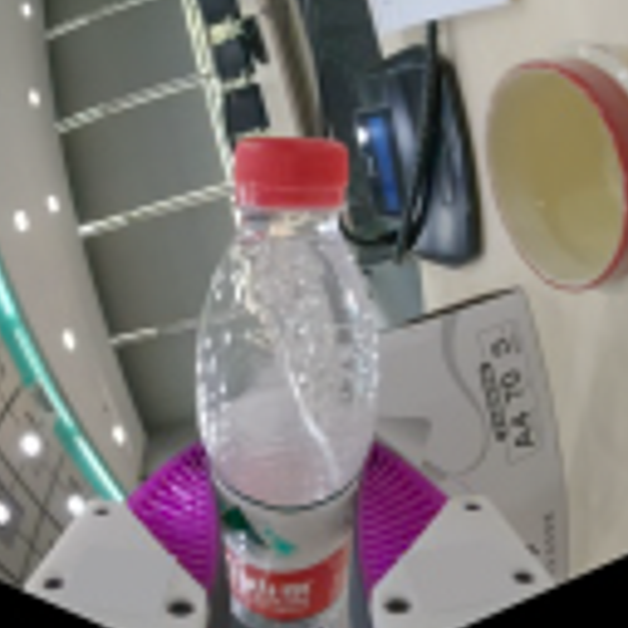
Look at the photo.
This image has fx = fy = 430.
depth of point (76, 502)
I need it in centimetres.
I'd estimate 301.8 centimetres.
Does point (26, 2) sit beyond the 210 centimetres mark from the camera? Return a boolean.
true
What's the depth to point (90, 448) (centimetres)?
Its depth is about 350.0 centimetres.
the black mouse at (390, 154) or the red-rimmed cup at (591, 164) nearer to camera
Should be the red-rimmed cup.
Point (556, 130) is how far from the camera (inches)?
Point (556, 130) sits about 4.3 inches away.
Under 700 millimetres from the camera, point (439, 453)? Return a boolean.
true
